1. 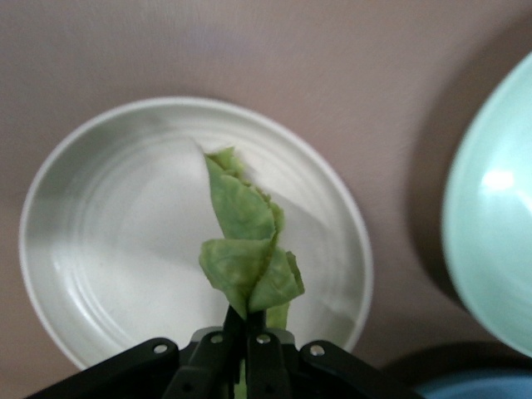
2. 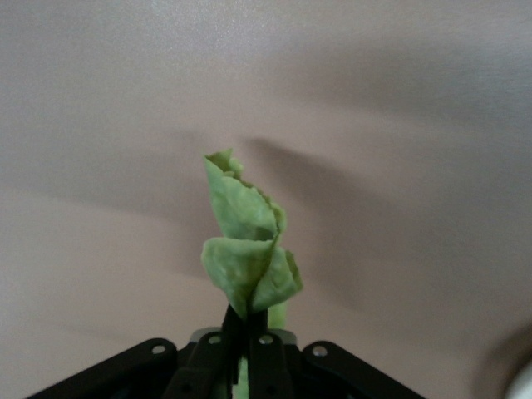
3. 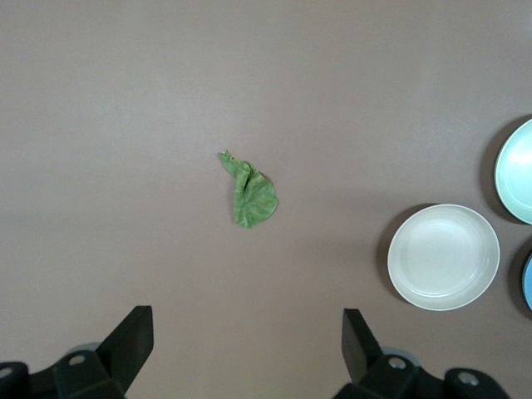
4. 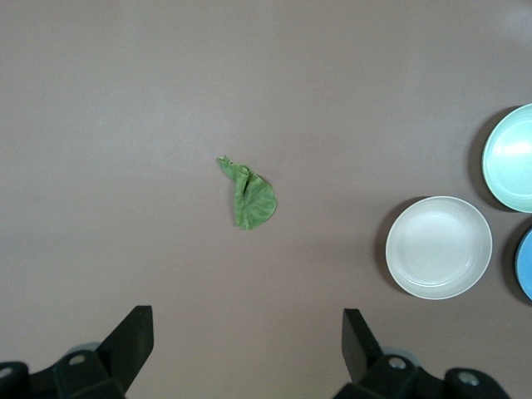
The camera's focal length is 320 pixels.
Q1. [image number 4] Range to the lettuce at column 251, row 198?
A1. 604 mm

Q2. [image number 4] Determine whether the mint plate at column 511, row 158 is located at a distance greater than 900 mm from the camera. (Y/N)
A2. N

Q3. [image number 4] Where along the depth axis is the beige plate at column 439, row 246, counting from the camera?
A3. 614 mm

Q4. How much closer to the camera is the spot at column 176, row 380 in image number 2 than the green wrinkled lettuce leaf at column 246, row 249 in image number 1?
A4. 55 mm

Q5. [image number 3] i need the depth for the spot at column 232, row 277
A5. 616 mm

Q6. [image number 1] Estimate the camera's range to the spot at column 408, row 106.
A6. 167 mm

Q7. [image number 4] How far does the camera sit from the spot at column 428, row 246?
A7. 614 mm

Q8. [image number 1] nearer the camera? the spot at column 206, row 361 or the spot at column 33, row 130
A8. the spot at column 206, row 361

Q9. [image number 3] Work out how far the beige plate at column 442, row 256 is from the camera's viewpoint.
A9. 591 mm

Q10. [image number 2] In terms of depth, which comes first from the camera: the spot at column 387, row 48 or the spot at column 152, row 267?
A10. the spot at column 387, row 48

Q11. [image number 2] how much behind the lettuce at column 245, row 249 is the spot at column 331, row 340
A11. 150 mm

